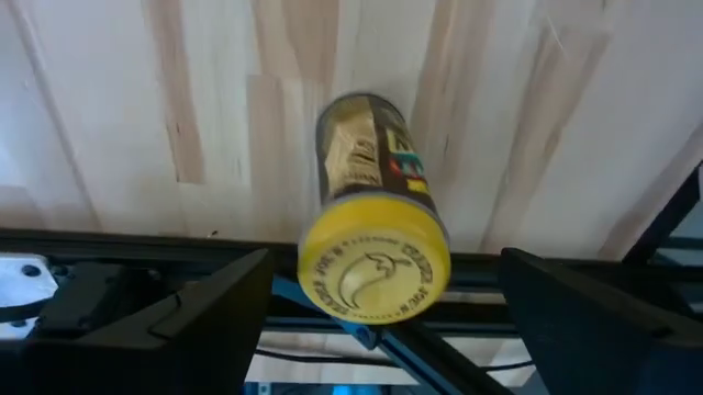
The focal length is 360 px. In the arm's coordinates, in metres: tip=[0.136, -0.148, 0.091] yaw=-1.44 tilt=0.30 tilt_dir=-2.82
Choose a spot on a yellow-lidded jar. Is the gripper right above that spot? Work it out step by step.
Yellow-lidded jar: at (372, 237)
Spot straight below the gripper: (387, 262)
Offset right in the picture: about -0.005 m
Offset up in the picture: about 0.010 m
Picture right, in the arm's axes = (cos(yaw), sin(yaw)) = (cos(-1.44), sin(-1.44)) = (0.130, -0.991)
Picture up, in the arm's axes = (-sin(yaw), cos(yaw)) = (0.991, 0.130)
Move = offset right * picture right + offset up * picture up = -0.005 * (0.130, -0.991) + 0.010 * (0.991, 0.130) = (0.009, 0.006) m
New position = tip + move = (0.136, -0.148) + (0.009, 0.006) = (0.145, -0.142) m
Distance to move = sqrt(0.009^2 + 0.006^2) = 0.011 m
Lined up (within 0.02 m)? 0.011 < 0.02, so yes
